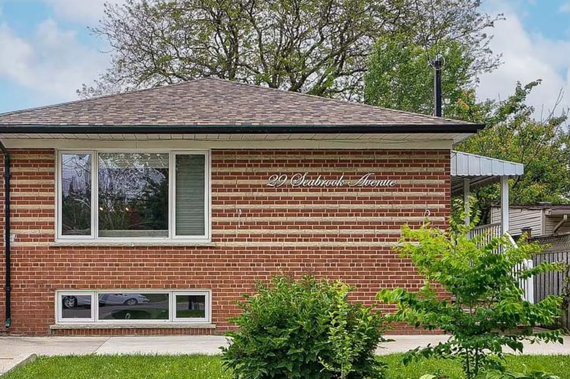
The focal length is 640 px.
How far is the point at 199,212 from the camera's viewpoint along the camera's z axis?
11.3 metres

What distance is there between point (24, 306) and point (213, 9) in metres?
20.0

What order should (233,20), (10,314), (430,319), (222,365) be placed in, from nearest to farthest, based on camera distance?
(430,319) → (222,365) → (10,314) → (233,20)

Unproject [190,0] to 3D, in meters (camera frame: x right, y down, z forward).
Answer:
(-4.13, -7.98, 28.02)

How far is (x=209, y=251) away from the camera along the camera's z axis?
11163 mm

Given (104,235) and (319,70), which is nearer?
(104,235)

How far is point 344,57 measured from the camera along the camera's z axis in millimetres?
28990

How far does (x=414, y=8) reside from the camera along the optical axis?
94.9 ft

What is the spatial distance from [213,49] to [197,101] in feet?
52.4

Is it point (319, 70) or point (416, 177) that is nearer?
point (416, 177)

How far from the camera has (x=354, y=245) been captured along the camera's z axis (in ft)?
37.8

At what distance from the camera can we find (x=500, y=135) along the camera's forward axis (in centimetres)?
3124

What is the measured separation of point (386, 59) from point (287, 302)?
21171 mm

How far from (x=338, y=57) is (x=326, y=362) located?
82.5 ft

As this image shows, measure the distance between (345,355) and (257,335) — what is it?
76 cm

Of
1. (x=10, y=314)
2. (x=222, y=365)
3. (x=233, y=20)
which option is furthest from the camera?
(x=233, y=20)

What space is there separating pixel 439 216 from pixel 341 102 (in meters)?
3.38

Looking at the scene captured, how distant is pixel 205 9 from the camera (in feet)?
92.0

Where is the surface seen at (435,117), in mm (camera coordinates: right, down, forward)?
(2661, -1255, 12212)

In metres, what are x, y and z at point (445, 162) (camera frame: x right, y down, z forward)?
(2.78, -0.44, 11.89)

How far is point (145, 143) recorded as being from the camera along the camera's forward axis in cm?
1109

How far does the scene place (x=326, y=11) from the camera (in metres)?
28.3

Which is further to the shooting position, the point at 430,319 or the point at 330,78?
the point at 330,78
